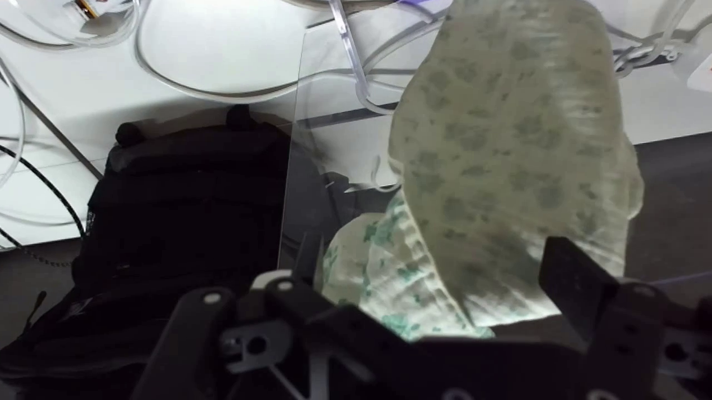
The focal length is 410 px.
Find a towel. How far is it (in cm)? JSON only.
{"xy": [512, 139], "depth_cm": 21.4}
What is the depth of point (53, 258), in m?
0.777
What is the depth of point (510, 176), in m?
0.202
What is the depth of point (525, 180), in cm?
19.8
